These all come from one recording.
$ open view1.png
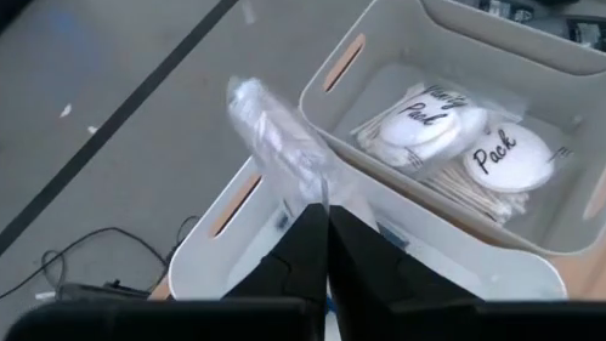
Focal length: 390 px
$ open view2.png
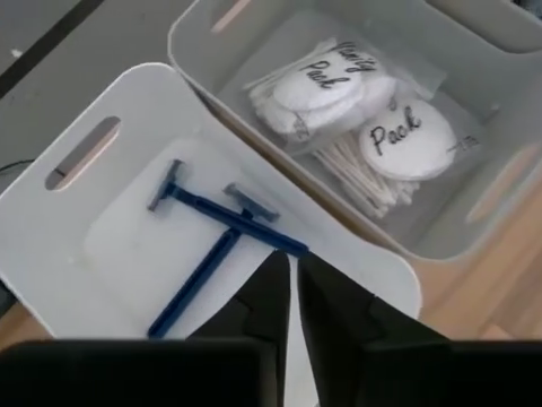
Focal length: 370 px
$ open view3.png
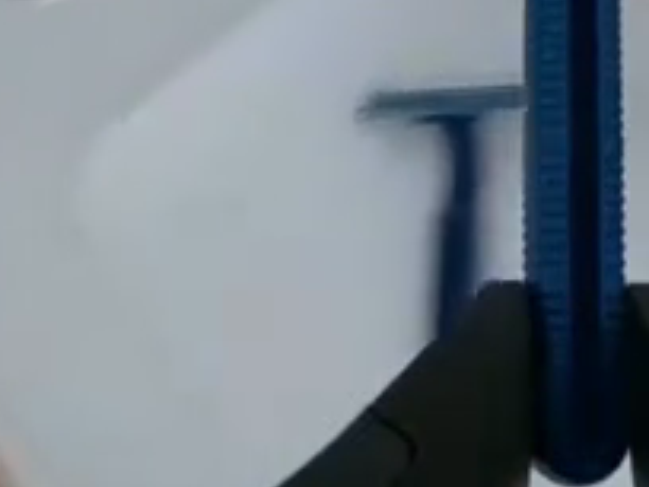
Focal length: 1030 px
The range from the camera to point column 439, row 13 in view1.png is 30 cm.
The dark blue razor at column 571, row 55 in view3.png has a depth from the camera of 10 cm.
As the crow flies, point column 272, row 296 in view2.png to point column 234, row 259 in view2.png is 18 cm.
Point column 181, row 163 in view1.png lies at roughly 132 cm from the camera.
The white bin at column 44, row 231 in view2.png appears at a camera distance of 22 cm.
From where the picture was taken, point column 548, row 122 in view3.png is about 10 cm away.
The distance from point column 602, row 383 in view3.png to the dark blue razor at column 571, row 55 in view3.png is 3 cm.
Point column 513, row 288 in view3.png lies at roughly 10 cm from the camera.
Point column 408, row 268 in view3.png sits 24 cm from the camera.
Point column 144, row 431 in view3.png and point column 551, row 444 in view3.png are 15 cm apart.
